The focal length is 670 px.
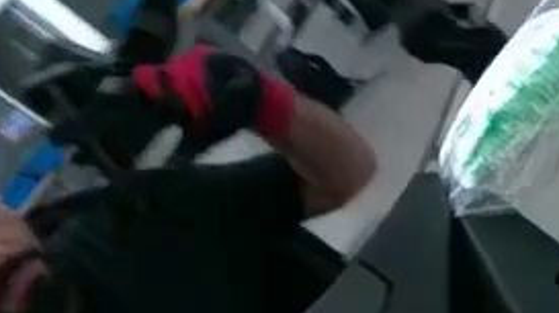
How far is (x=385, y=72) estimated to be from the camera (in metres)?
3.490

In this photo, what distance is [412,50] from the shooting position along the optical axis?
0.668m

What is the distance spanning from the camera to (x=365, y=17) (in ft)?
13.115

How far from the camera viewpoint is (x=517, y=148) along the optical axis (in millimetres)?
95

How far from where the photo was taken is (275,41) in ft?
12.289

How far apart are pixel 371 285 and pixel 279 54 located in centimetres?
360.4

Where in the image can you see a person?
[44,271]

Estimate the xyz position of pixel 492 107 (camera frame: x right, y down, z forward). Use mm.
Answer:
(32, -7, 96)

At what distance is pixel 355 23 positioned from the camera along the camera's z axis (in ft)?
13.952

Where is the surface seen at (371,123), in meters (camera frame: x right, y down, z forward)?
(0.460, -0.163, 3.235)

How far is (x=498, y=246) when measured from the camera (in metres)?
0.076

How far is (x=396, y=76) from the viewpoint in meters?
3.343
